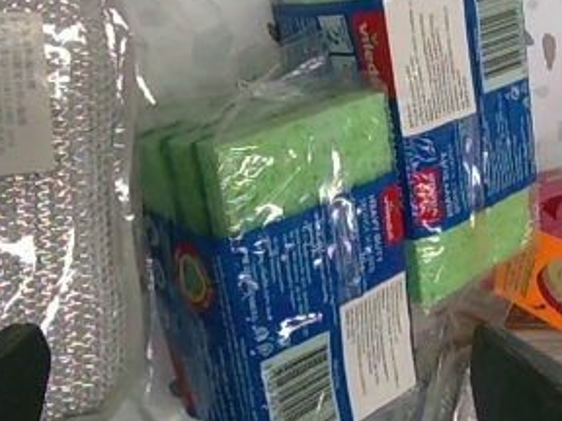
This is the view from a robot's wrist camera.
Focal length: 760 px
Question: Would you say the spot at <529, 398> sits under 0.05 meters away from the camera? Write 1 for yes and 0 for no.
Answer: 0

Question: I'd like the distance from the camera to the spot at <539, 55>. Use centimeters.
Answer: Somewhere near 41.1 centimeters.

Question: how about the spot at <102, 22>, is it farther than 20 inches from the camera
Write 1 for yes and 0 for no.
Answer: 0

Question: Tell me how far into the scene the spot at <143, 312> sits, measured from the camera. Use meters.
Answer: Somewhere near 0.229 meters.

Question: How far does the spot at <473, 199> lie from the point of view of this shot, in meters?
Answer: Roughly 0.293 meters from the viewpoint.

